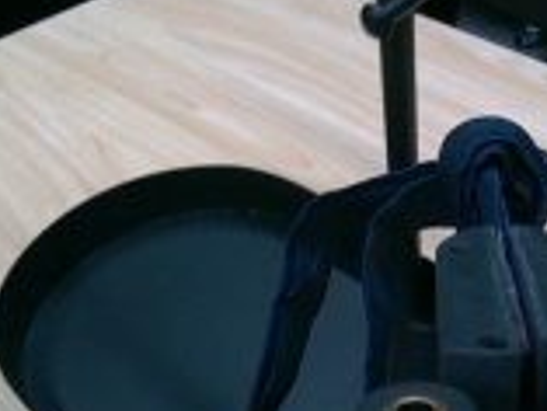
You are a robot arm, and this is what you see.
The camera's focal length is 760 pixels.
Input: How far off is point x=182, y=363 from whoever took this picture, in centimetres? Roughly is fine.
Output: approximately 34 cm
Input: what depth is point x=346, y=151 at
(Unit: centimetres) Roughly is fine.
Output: approximately 44 cm
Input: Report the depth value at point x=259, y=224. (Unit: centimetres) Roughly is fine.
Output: approximately 40 cm
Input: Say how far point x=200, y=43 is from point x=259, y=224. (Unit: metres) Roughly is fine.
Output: approximately 0.21 m
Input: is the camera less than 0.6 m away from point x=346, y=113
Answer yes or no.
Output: yes
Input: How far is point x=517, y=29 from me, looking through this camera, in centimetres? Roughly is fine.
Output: approximately 166 cm
